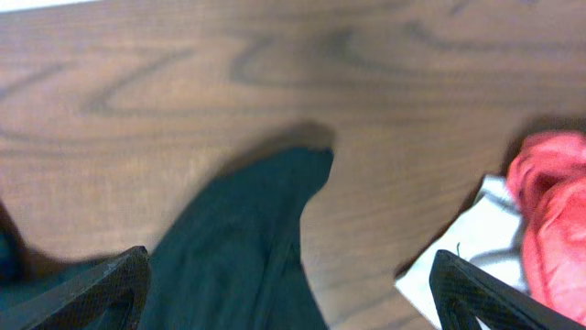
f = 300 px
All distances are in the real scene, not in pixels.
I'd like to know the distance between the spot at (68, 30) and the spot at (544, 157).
around 43.0 cm
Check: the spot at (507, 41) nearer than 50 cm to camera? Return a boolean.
true
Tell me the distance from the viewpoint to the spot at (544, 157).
around 23.2 cm
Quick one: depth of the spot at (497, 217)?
around 24.6 cm
